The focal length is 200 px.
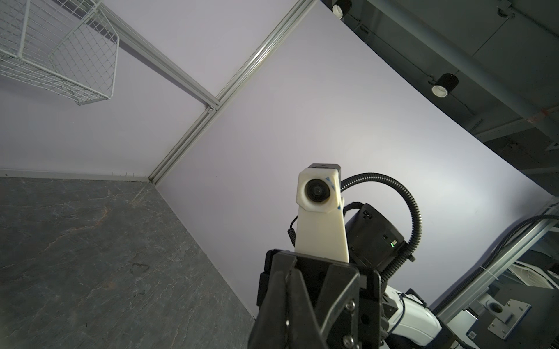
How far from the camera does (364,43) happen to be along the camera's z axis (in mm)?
727

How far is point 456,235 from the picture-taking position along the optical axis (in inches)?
25.23

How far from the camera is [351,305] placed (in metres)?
0.132

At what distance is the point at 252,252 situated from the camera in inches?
28.82

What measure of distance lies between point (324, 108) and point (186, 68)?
47.2 cm

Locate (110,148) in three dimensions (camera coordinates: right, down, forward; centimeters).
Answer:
(-52.5, -6.7, 59.4)

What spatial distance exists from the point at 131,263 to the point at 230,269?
0.333 meters

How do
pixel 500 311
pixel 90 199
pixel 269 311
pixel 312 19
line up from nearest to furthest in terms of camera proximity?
1. pixel 269 311
2. pixel 90 199
3. pixel 500 311
4. pixel 312 19

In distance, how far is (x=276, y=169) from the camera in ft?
2.453

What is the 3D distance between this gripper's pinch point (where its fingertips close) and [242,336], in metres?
0.636

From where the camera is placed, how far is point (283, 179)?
29.16 inches

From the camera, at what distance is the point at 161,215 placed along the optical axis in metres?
0.679

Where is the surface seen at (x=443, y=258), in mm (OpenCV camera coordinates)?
(526, 265, 643)

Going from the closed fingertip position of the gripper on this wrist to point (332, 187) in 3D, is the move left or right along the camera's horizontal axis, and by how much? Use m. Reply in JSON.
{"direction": "right", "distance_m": 0.041}

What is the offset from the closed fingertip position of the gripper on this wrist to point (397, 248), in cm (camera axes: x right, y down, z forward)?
(12.6, 2.8, 12.1)

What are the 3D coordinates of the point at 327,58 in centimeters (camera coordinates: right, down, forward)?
(16.6, -40.4, 74.4)

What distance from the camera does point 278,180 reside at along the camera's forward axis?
0.743 meters

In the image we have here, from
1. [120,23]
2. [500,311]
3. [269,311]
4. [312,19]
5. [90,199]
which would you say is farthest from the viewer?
[312,19]

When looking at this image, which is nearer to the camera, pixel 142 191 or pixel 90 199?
pixel 90 199

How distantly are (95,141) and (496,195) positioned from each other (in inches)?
48.11

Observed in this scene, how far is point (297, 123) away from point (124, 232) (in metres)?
0.623

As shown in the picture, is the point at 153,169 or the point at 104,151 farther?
the point at 153,169

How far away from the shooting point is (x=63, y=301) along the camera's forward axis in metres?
0.344

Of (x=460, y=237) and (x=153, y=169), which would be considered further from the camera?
(x=153, y=169)

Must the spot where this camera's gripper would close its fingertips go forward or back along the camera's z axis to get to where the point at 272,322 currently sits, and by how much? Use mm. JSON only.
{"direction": "back", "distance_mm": 30}

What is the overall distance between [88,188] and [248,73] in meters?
0.615

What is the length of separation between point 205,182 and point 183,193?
10.3 centimetres
